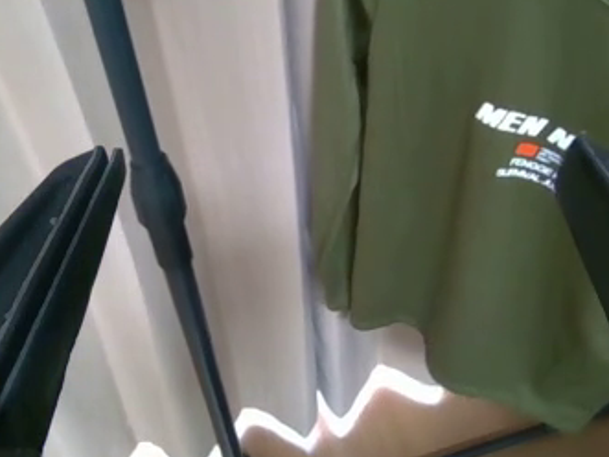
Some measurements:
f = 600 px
What distance is the spot at pixel (519, 247) from the camera at? around 524 millimetres
depth of the spot at pixel (416, 80) around 474 millimetres
Could you estimate how far the spot at pixel (378, 105) is from the camera? around 510 millimetres
